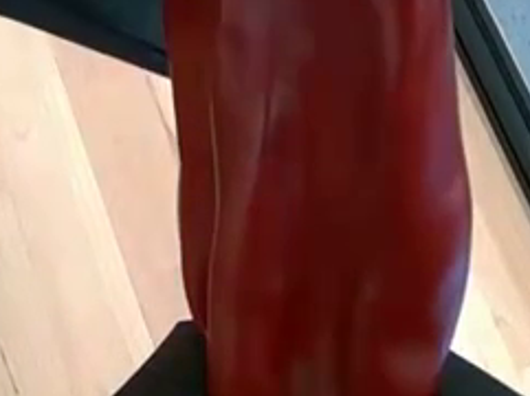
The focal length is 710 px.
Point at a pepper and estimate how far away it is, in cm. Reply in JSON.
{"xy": [308, 25], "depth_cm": 7.3}
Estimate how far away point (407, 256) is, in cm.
7.7
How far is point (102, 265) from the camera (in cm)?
38.1
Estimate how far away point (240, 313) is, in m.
0.08
